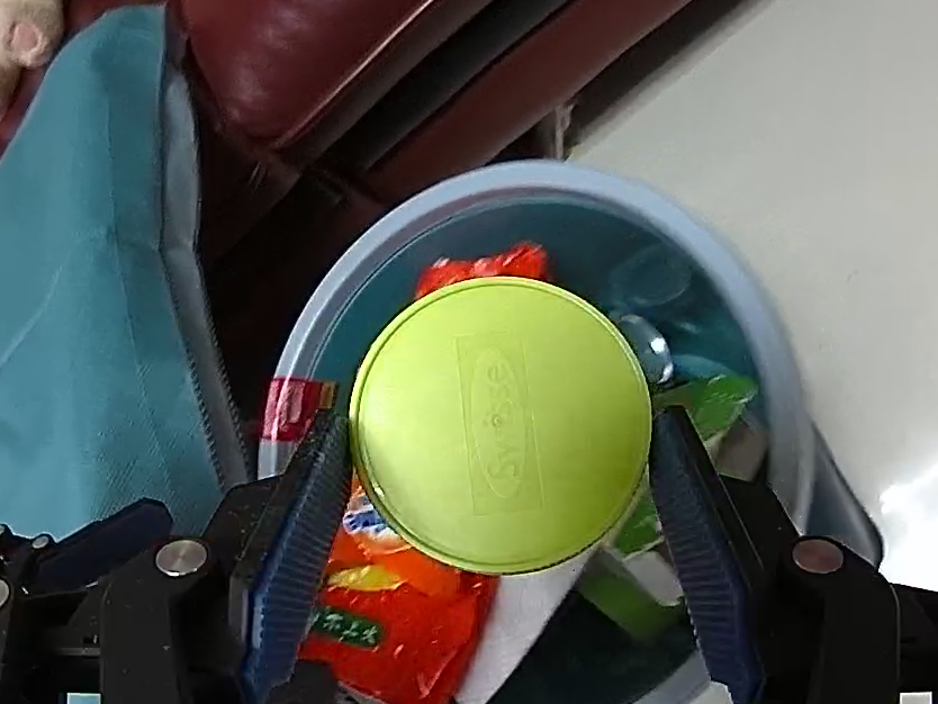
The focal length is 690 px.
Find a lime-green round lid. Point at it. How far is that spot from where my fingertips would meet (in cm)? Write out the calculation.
Where the fingertips would meet: at (507, 442), depth ≈ 12.9 cm
Lime-green round lid: at (502, 403), depth ≈ 11.6 cm
Forward = object depth − fingertip depth = 11.6 − 12.9 = -1.3 cm
Right of the fingertips ≈ -0.1 cm
Down from the fingertips ≈ -1.1 cm
Distance = √(forward² + right² + down²) = √((-1.3)² + (-0.1)² + (-1.1)²) = 1.7 cm
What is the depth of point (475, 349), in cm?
11.9
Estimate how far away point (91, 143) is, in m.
0.368
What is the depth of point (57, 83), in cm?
45.0
